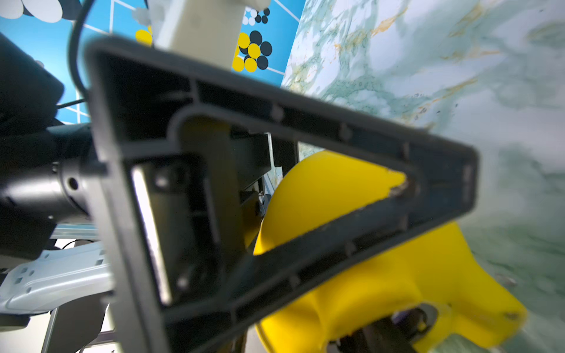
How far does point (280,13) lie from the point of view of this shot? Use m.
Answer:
0.417 m.
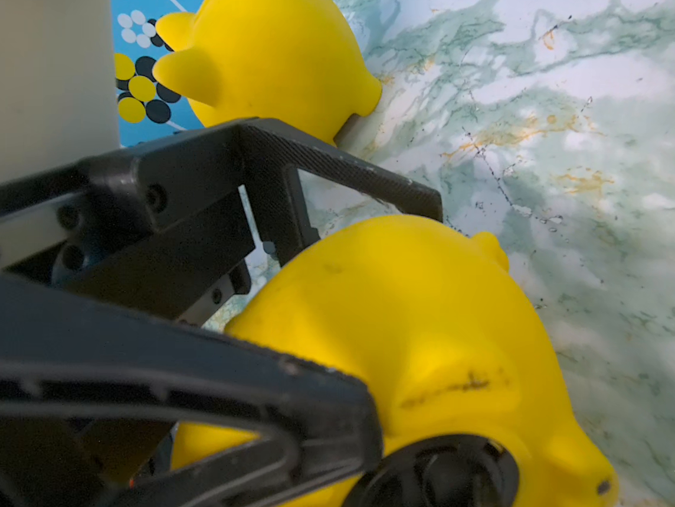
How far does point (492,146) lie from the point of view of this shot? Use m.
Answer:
0.189 m.
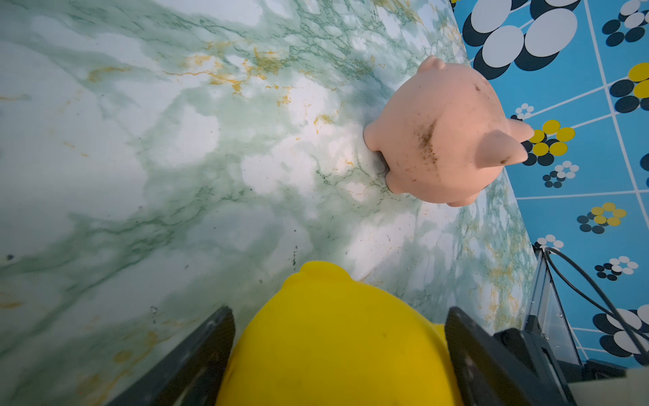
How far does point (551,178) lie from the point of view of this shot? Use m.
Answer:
0.516 m.
